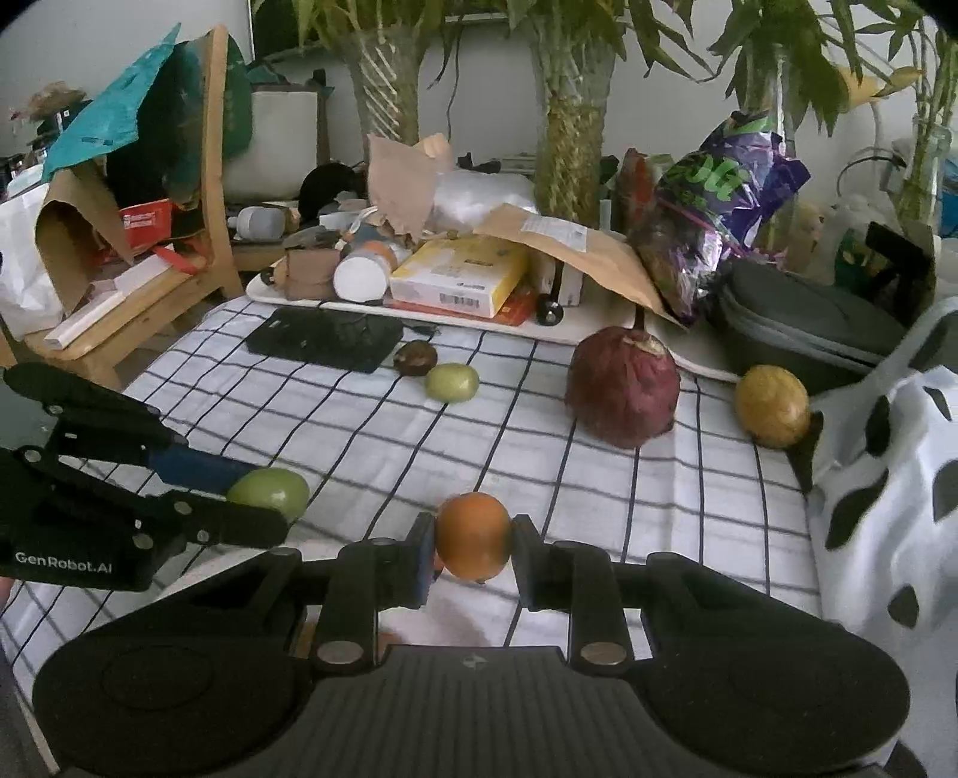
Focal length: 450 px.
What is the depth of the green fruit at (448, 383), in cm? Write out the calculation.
Actual size ≈ 3.8 cm
Opposite edges: (425, 383), (479, 383)
Size in the image = 479 - 425 = 54 px
Distance from the camera = focal length × actual size / size in the image = 450 × 3.8 / 54 = 31.7 cm
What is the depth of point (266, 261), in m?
0.848
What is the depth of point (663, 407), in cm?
25.6
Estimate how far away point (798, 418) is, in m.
0.253
